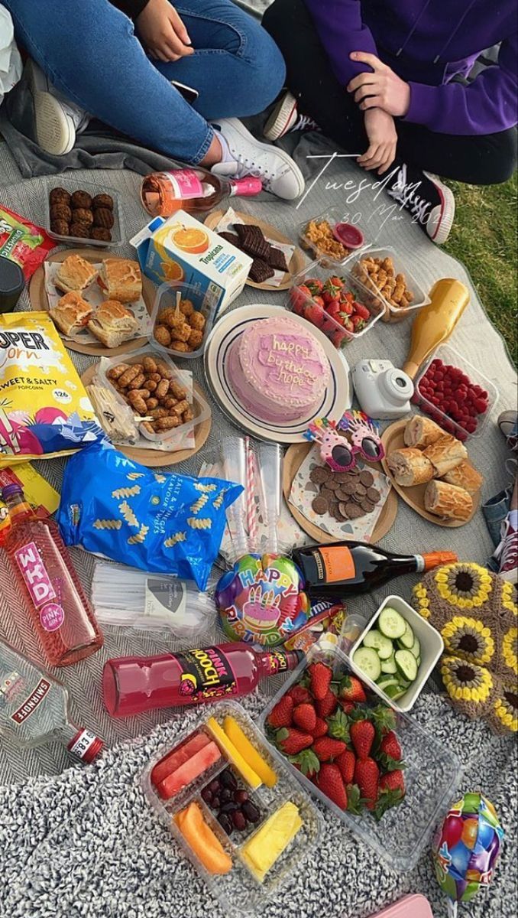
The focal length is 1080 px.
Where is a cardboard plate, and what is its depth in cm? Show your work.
Pixel: (160, 454)
Endpoints: (81, 380), (194, 454)
Size in the image = √((194 - 81)² + (454 - 380)²) = 135 px
Real size ≈ 21.9 cm
Depth = focal length × real size / size in the image = 1080 × 21.9 / 135 = 175.2 cm
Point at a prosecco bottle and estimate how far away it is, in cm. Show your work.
Pixel: (357, 568)
Endpoints: (302, 571), (457, 558)
Size in the image = √((457 - 302)² + (571 - 558)²) = 156 px
Real size ≈ 24.9 cm
Depth = focal length × real size / size in the image = 1080 × 24.9 / 156 = 172.4 cm
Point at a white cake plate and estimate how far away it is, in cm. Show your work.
Pixel: (231, 400)
Endpoints: (209, 338), (341, 415)
Size in the image = √((341 - 209)² + (415 - 338)²) = 153 px
Real size ≈ 26.9 cm
Depth = focal length × real size / size in the image = 1080 × 26.9 / 153 = 189.9 cm
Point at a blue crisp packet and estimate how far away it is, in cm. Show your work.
Pixel: (143, 513)
Endpoints: (63, 489), (220, 537)
Size in the image = √((220 - 63)² + (537 - 489)²) = 164 px
Real size ≈ 24.6 cm
Depth = focal length × real size / size in the image = 1080 × 24.6 / 164 = 162.0 cm
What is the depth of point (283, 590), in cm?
163.6
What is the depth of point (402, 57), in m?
2.30
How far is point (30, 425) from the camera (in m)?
1.58
